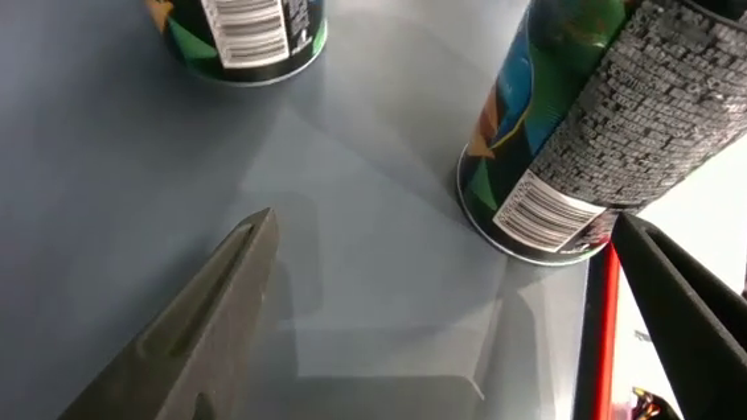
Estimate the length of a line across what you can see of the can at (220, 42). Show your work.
Actual span ≈ 5.9 cm
Endpoints: (164, 42), (324, 42)
Apparent span = 324 - 164 = 160 px
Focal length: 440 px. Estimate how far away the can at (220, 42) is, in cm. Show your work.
Depth = focal length · actual span / apparent span = 440 · 5.9 / 160 = 16.2 cm
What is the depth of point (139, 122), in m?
0.161
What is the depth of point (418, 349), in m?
0.141
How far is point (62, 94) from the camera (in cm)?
16.1
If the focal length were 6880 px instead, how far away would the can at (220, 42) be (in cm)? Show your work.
Depth = focal length · actual span / apparent span = 6880 · 5.9 / 160 = 253.7 cm
